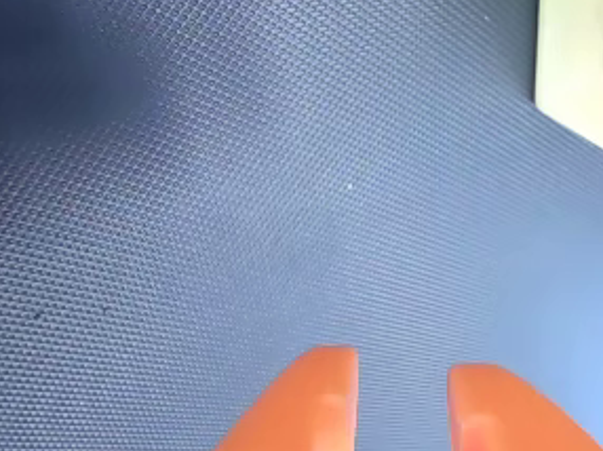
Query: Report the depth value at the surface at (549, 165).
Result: ~231 millimeters
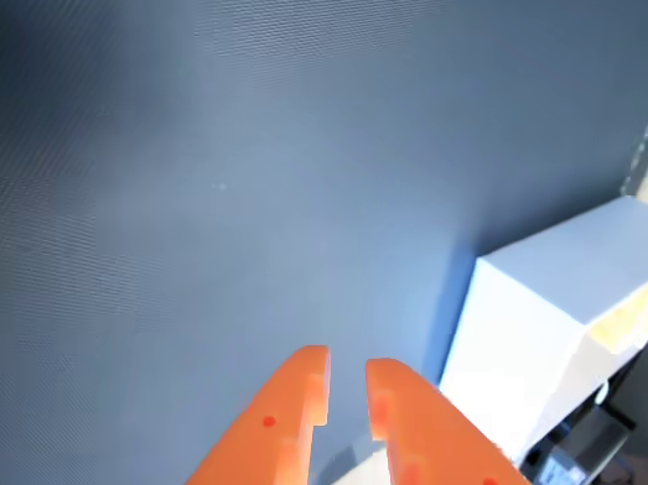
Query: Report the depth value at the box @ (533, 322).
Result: ~288 millimeters
